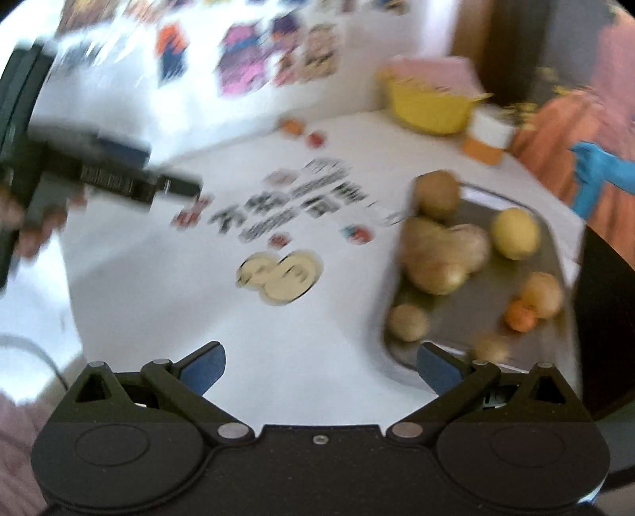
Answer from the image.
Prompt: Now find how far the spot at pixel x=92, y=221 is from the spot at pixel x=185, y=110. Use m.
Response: approx. 0.186 metres

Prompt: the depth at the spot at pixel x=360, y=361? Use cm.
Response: approx. 21.1 centimetres

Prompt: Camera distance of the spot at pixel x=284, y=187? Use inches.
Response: approx. 13.5 inches

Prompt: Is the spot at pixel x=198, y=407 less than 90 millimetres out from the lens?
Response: yes

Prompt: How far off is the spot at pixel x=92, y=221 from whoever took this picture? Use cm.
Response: approx. 27.7 centimetres

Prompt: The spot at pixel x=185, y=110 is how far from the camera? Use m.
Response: approx. 0.320 metres

